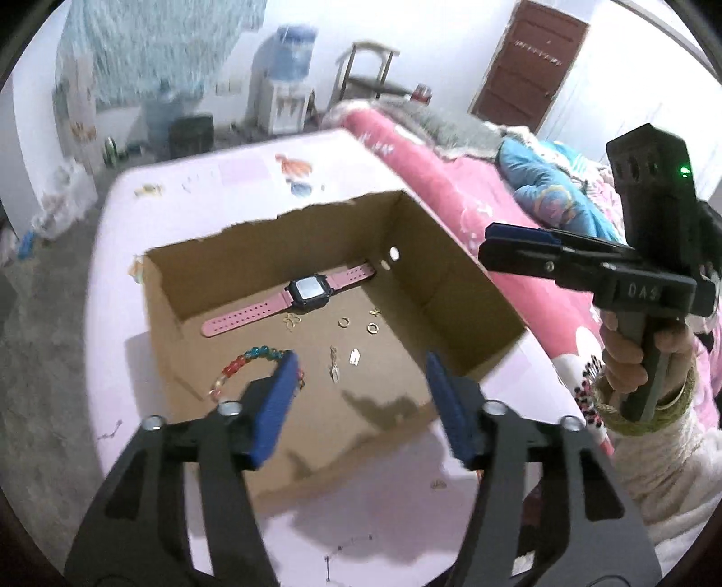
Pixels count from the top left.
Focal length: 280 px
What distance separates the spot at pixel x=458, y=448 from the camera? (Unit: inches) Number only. 2.7
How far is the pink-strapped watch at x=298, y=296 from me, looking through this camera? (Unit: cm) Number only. 30.4
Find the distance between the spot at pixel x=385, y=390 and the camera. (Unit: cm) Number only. 28.0
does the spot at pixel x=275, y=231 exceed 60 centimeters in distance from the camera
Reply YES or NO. NO
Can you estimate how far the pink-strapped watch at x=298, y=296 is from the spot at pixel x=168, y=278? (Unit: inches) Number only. 5.6
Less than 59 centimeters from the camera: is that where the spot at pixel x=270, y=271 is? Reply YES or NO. YES
